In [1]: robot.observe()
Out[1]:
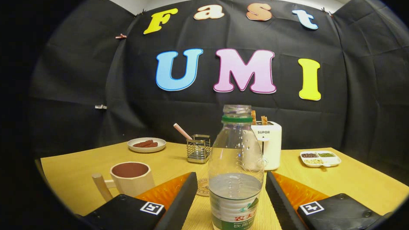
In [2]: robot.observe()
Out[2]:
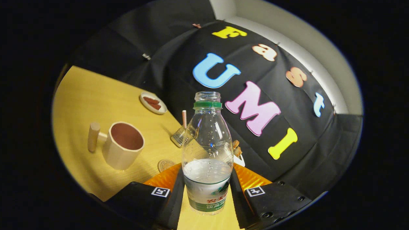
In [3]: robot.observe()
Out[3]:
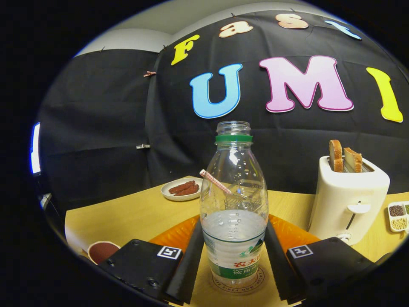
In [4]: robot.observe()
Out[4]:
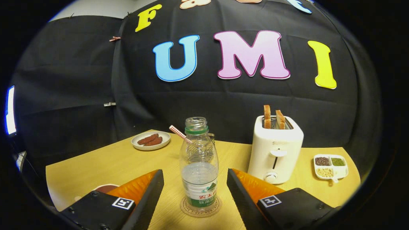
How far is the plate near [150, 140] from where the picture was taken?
The camera is 0.575 meters from the plate near [150, 140].
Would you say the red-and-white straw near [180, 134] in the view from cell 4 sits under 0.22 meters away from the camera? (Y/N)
N
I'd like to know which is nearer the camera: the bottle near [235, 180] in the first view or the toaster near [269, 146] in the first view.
The bottle is closer.
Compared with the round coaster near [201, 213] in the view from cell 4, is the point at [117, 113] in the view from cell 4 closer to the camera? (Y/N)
N
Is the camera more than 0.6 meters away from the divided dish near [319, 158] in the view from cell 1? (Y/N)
N
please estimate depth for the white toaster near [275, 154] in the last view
The white toaster near [275, 154] in the last view sits about 0.214 meters away.
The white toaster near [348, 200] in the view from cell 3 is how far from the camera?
Roughly 0.085 meters.
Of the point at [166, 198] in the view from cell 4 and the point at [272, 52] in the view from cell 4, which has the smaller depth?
The point at [166, 198] in the view from cell 4, by the look of it.
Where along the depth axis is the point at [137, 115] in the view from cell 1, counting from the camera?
Somewhere near 0.934 meters.
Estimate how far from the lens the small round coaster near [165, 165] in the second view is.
0.273 meters, roughly.
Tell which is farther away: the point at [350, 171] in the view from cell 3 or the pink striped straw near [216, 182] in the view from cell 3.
My answer is the point at [350, 171] in the view from cell 3.
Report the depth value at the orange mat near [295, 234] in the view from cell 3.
Approximately 0.073 meters.
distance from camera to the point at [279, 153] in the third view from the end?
Depth: 0.610 meters.
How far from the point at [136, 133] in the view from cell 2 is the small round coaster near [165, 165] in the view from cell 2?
The distance is about 0.160 meters.
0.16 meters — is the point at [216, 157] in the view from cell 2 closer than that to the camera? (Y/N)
Y
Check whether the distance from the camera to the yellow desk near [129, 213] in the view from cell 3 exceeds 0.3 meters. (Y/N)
Y
